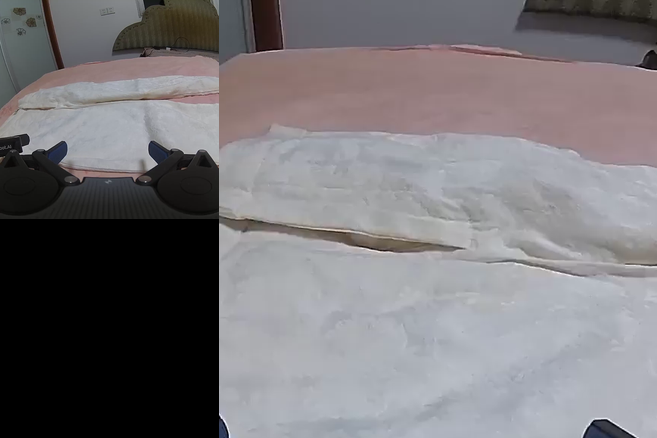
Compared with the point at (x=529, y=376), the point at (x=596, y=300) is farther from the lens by 2.0 inches.
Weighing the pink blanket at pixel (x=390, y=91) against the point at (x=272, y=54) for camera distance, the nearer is the pink blanket at pixel (x=390, y=91).
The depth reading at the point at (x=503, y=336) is 10.3 inches.
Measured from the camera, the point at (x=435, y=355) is 9.9 inches away.
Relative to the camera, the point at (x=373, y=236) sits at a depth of 13.0 inches.
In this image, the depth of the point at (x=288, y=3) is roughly 66.9 inches.
